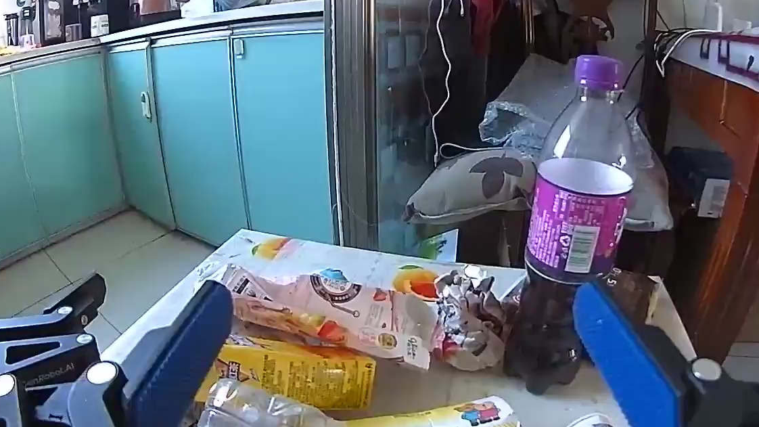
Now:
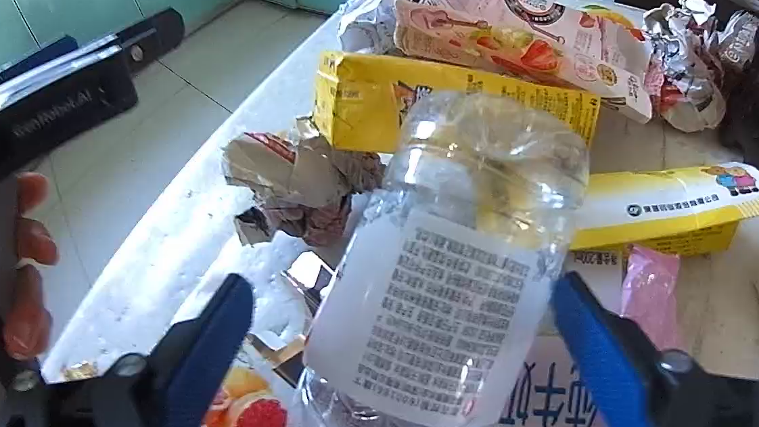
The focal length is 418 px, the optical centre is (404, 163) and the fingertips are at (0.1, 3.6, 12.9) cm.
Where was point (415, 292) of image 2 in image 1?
out of view
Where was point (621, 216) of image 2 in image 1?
out of view
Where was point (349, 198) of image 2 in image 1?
out of view
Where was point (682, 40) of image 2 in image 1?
[457, 304]
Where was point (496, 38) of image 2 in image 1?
[297, 320]
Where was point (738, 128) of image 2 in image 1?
[516, 362]
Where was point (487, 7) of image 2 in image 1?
[296, 292]
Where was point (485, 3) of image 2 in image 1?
[295, 289]
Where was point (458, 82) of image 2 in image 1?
[257, 360]
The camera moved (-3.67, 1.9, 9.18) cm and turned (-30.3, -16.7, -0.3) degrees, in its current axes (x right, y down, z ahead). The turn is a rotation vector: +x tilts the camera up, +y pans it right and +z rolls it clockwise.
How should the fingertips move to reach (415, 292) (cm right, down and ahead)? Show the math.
In image 1: out of view, so can't triangulate
Depth by eye ≈ 9.2 cm
Right of the camera ≈ 0.3 cm
Down from the camera ≈ 3.0 cm
Offset = (right, down, depth) - fingertips = (0.3, 3.0, 9.2) - (0.1, 3.6, 12.9) = (0.2, -0.6, -3.7) cm
Between the fingers? maybe
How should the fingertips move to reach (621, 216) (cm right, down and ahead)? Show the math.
In image 1: out of view, so can't triangulate
Depth by eye ≈ 14.5 cm
Right of the camera ≈ 8.4 cm
Down from the camera ≈ 2.1 cm
Offset = (right, down, depth) - fingertips = (8.4, 2.1, 14.5) - (0.1, 3.6, 12.9) = (8.3, -1.5, 1.6) cm
Between the fingers? no
